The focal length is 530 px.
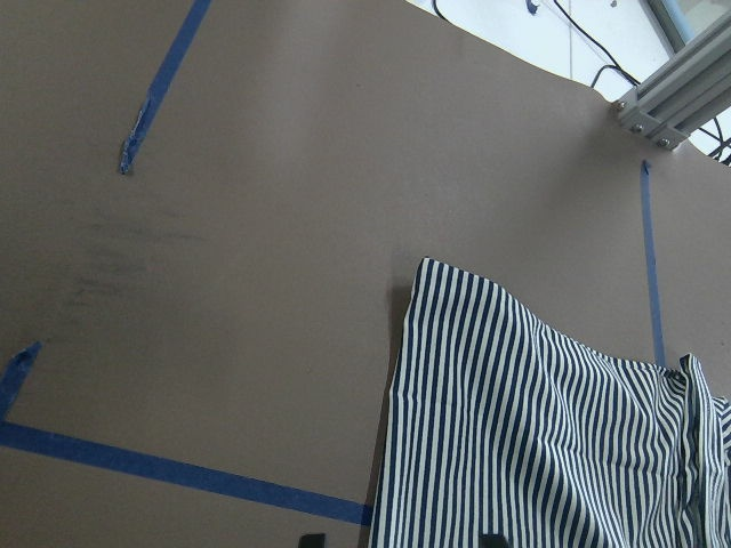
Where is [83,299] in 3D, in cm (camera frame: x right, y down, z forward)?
(-14.2, 1.1, 26.7)

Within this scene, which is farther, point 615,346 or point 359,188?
point 615,346

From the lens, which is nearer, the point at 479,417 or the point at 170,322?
the point at 170,322

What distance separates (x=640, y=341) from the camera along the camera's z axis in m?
0.405

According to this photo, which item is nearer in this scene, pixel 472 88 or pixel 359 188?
pixel 359 188

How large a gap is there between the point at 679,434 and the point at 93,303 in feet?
1.270

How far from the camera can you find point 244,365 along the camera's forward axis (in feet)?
0.933

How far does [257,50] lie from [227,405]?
24.6cm

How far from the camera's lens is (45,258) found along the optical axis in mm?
267

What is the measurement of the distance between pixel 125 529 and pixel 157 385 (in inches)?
2.56

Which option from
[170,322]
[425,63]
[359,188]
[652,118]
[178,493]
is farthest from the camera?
[652,118]

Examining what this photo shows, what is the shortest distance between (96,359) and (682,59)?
49.1cm

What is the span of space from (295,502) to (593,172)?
36.6 cm

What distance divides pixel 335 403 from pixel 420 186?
0.170m

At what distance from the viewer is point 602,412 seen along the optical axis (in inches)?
14.08

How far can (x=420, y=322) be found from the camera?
33.2 cm

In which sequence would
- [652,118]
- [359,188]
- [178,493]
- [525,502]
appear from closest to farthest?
1. [178,493]
2. [525,502]
3. [359,188]
4. [652,118]

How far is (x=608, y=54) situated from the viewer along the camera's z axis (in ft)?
2.465

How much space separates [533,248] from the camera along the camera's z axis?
0.401 metres

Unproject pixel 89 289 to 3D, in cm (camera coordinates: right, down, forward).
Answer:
(-14.0, 0.6, 26.9)

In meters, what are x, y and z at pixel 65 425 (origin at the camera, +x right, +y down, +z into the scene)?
(-0.138, 0.068, 0.243)

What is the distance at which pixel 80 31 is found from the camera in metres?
0.325

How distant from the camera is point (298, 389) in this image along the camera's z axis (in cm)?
29.0
